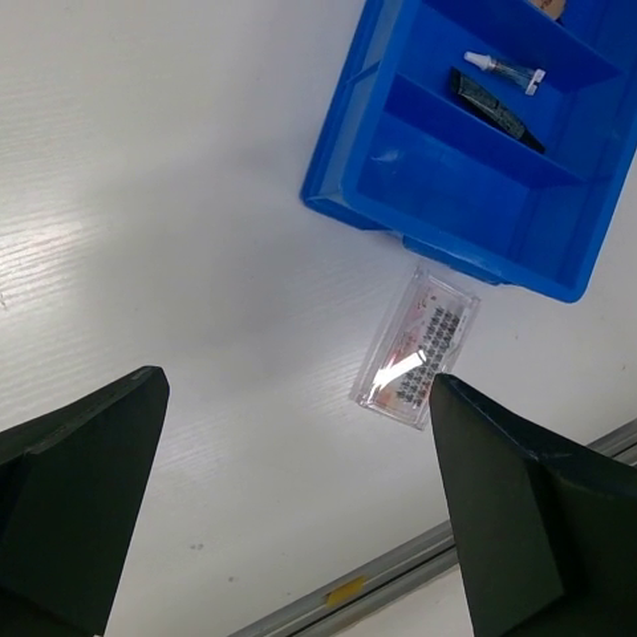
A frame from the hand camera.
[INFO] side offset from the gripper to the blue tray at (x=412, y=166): right by 7.5 cm
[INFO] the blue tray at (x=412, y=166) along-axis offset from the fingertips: 25.3 cm
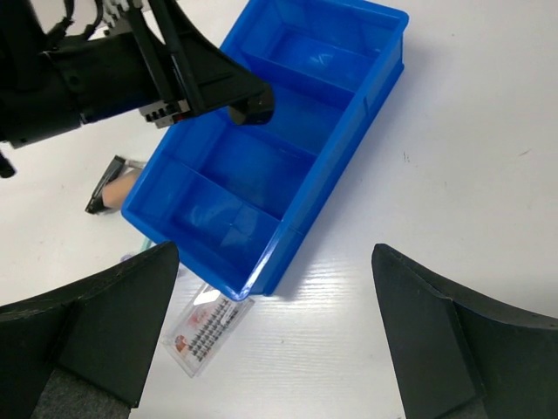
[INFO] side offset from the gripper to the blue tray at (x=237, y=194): left by 6.1 cm
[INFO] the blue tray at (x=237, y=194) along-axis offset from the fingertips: 22.5 cm
